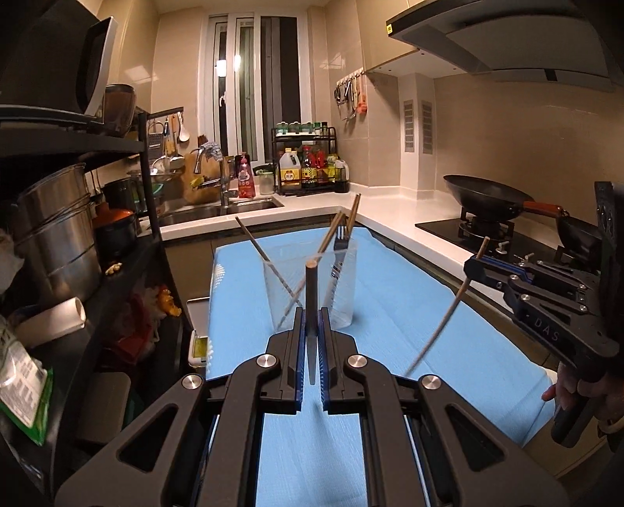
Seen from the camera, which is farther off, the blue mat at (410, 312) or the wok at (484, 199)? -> The more distant is the wok.
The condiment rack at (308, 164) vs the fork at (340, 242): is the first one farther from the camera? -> Yes.
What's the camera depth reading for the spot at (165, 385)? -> The spot at (165, 385) sits about 59 centimeters away.
